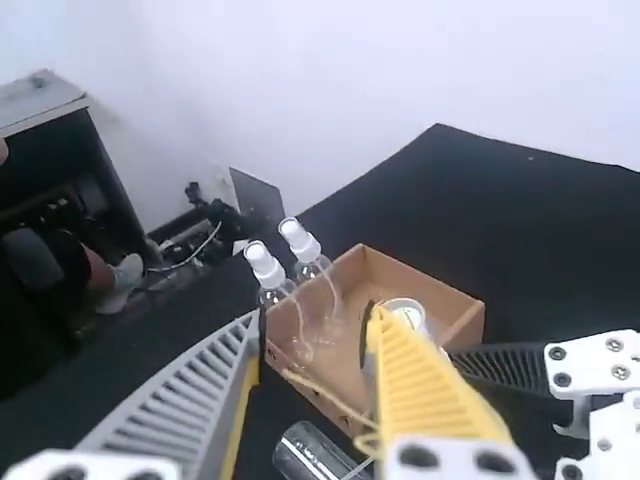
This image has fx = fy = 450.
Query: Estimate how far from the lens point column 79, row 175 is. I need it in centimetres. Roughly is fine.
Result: 150 cm
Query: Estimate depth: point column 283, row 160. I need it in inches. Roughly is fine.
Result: 52 in
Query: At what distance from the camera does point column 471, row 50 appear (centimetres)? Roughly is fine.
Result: 73 cm
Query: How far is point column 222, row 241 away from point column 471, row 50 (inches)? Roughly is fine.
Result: 46 in
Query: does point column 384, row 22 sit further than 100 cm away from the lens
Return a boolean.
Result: False
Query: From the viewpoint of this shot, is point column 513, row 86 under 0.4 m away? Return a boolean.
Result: False
